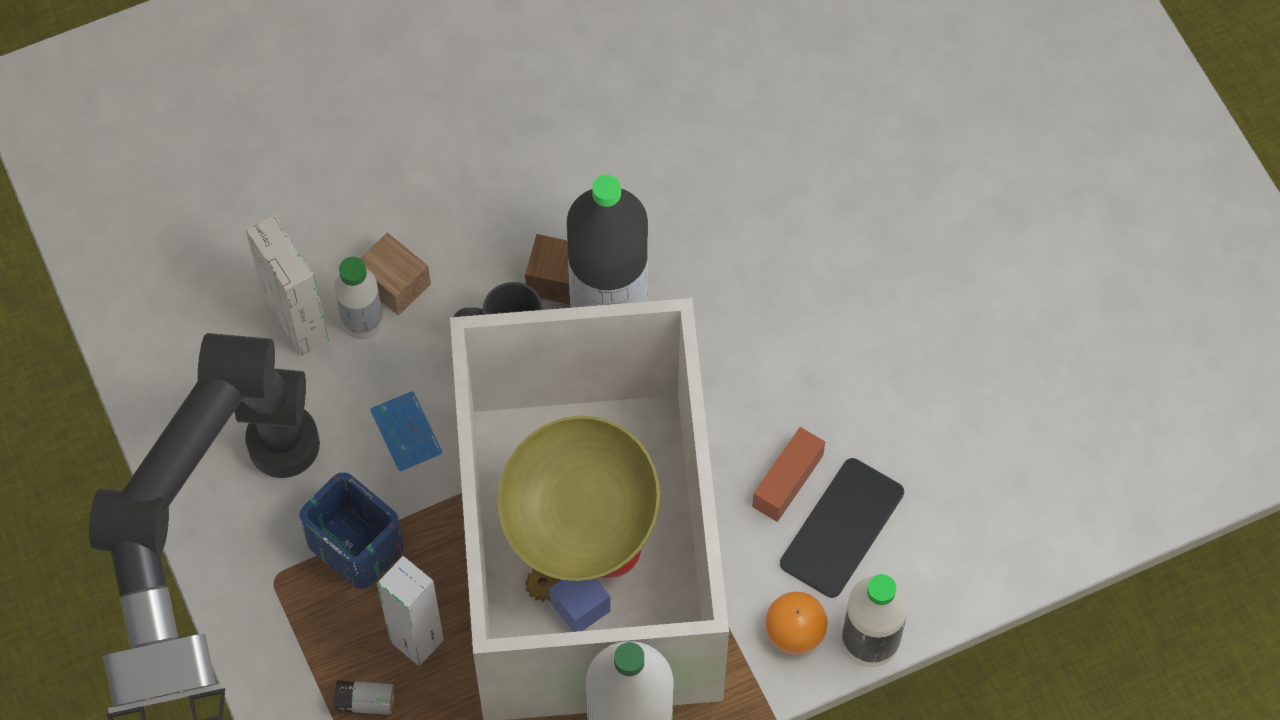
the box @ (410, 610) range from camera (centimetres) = 297
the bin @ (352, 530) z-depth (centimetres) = 318
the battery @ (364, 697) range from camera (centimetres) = 307
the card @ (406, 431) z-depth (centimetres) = 324
